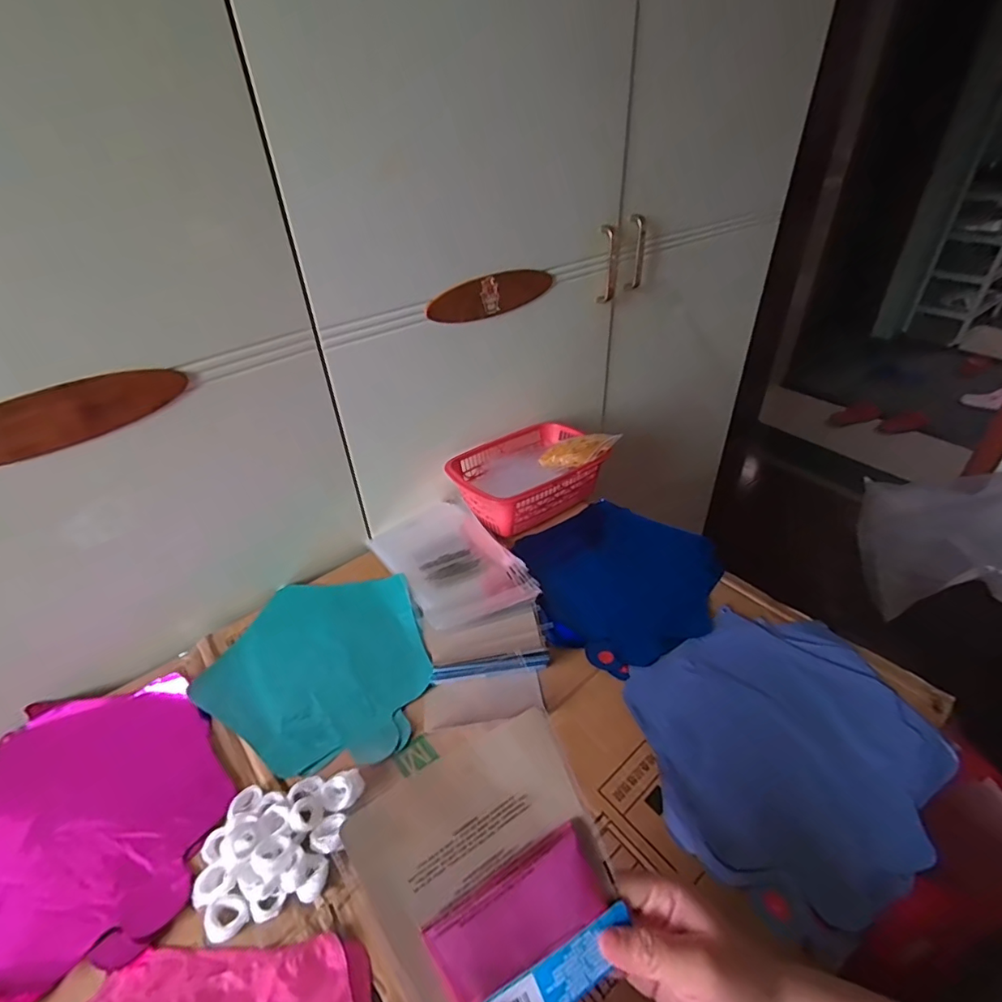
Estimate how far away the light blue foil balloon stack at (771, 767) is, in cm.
46.2
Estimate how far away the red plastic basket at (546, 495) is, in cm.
73.1
